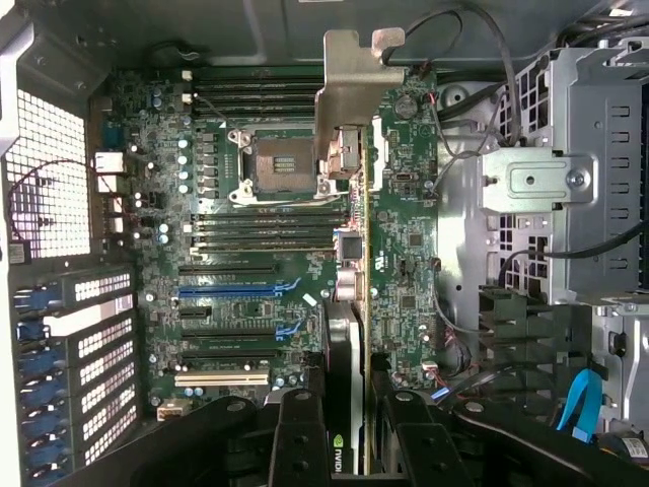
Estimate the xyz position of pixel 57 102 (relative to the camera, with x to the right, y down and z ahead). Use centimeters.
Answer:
(-20.0, -10.9, 29.6)

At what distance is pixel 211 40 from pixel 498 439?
0.346 m

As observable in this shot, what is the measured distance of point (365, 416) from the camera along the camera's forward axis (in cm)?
13.2

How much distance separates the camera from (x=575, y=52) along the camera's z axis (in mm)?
298

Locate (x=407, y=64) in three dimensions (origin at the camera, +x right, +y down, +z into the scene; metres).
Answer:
(0.077, -0.170, 0.367)

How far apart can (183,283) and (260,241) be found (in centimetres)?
8.3

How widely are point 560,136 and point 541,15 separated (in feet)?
0.298

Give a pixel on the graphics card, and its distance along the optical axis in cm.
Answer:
[345,350], 13.5 cm

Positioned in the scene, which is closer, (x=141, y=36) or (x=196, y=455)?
(x=196, y=455)

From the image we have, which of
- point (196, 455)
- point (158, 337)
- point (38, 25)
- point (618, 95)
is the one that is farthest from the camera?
point (158, 337)

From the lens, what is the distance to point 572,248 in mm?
302

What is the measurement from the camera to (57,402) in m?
0.266

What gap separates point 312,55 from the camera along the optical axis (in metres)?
0.350

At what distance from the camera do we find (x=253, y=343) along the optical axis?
0.377m

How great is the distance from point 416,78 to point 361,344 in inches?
12.15

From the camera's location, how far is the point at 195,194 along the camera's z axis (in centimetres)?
37.0

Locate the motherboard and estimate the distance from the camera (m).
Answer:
[244, 203], 0.370 m

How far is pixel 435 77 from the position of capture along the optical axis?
1.220 ft

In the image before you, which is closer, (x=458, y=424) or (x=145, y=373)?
(x=458, y=424)
